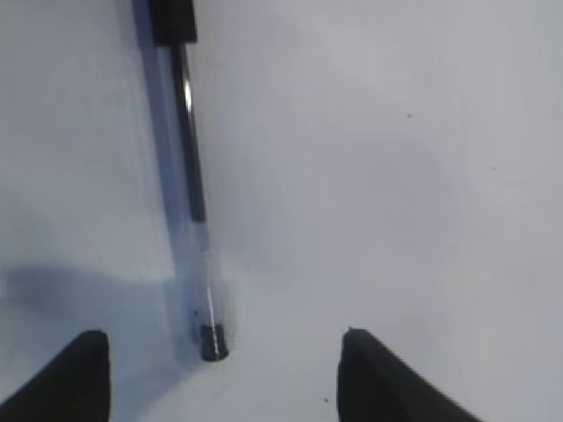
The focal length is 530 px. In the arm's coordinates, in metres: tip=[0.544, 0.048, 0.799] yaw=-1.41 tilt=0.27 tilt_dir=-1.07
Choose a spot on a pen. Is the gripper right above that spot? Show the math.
Pen: pixel (173, 16)
Going straight down, the gripper lands at: (199, 315)
Offset right in the image ≈ -0.006 m
Offset up in the image ≈ 0.076 m
Image right, in the arm's axes = (cos(yaw), sin(yaw)) = (cos(-1.41), sin(-1.41)) = (0.160, -0.987)
Image up, in the arm's axes = (-sin(yaw), cos(yaw)) = (0.987, 0.160)
Move = offset right × image right + offset up × image up = -0.006 × (0.160, -0.987) + 0.076 × (0.987, 0.160) = (0.074, 0.018) m
New position = tip + move = (0.544, 0.048) + (0.074, 0.018) = (0.618, 0.066) m
Length of the move = √(0.074² + 0.018²) = 0.076 m
Lined up (within 0.02 m)? 0.076 ≥ 0.02, so no
